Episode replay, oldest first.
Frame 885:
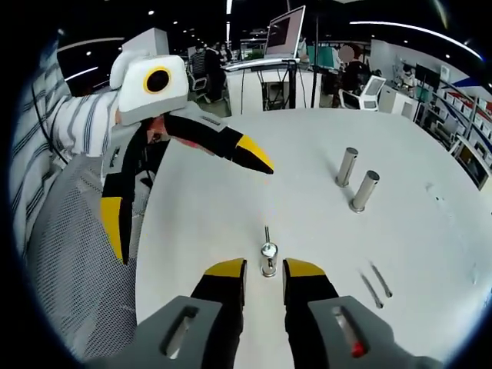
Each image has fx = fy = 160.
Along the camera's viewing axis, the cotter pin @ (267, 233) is 19 centimetres out.
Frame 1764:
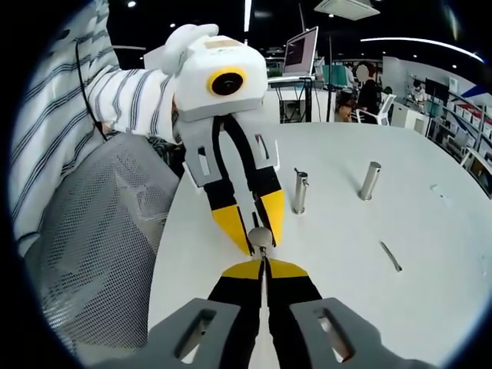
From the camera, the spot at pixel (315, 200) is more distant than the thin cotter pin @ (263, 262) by 13 centimetres.
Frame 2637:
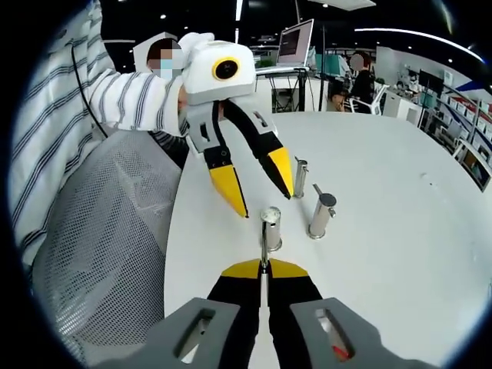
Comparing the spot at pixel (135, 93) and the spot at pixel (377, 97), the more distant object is the spot at pixel (377, 97).
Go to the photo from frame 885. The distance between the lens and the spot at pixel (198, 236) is 20 centimetres.
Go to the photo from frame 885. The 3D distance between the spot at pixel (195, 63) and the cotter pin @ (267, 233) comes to 396 centimetres.
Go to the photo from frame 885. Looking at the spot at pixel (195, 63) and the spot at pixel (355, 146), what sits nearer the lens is the spot at pixel (355, 146).
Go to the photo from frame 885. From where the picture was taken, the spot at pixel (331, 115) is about 46 centimetres away.
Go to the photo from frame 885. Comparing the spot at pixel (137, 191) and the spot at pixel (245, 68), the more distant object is the spot at pixel (245, 68).
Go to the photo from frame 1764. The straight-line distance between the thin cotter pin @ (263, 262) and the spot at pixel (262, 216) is 4 centimetres.
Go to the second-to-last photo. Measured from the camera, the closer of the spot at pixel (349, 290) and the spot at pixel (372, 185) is the spot at pixel (349, 290).
